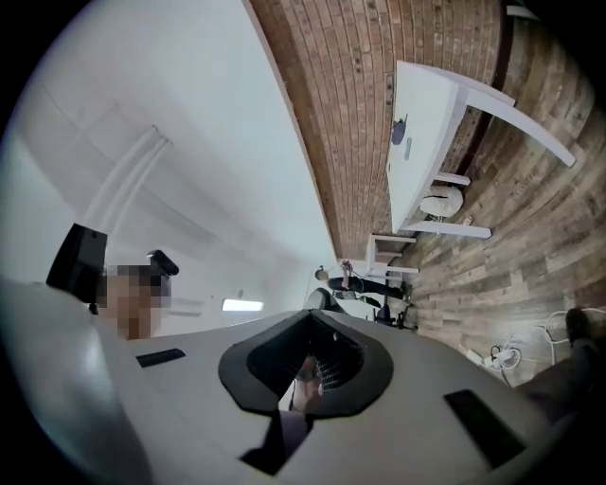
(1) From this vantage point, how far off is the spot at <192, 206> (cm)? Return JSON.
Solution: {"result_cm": 164.7}
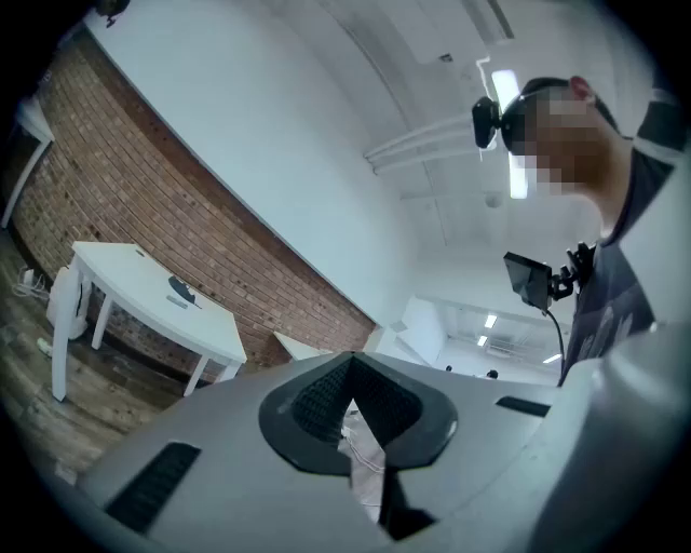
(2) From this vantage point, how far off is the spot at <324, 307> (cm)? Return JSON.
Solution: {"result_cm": 164.8}
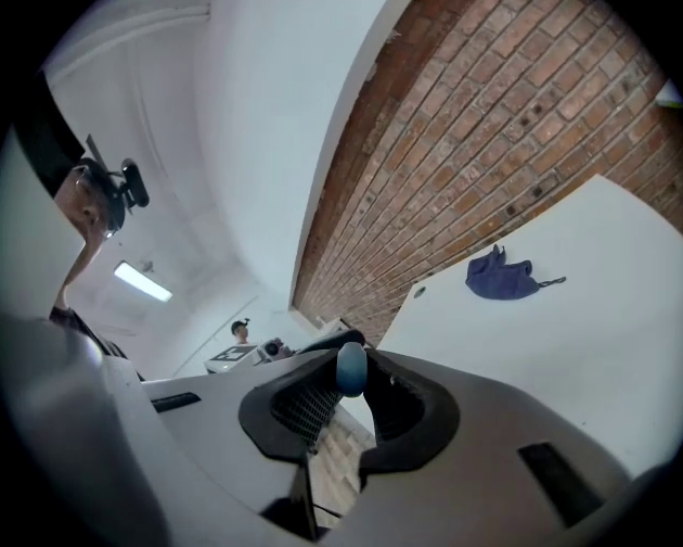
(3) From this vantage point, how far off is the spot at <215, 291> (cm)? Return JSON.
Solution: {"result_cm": 290.6}
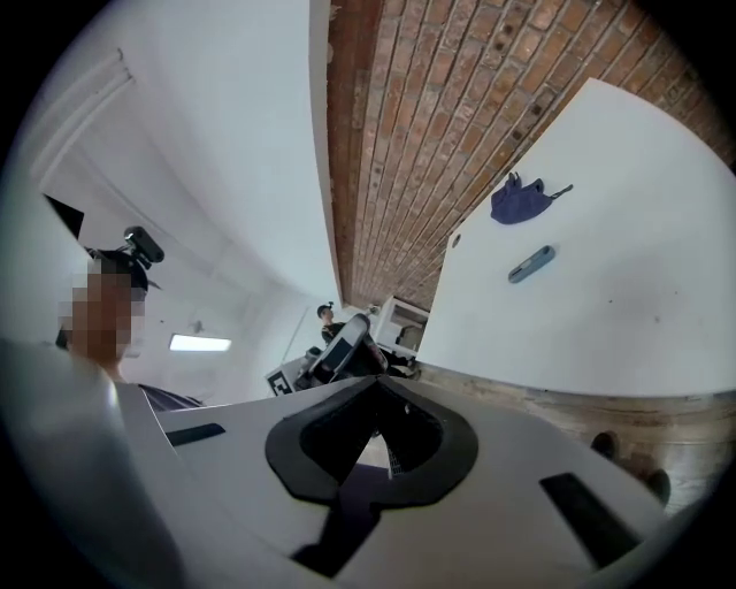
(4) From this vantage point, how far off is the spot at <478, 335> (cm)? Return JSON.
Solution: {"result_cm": 33.8}
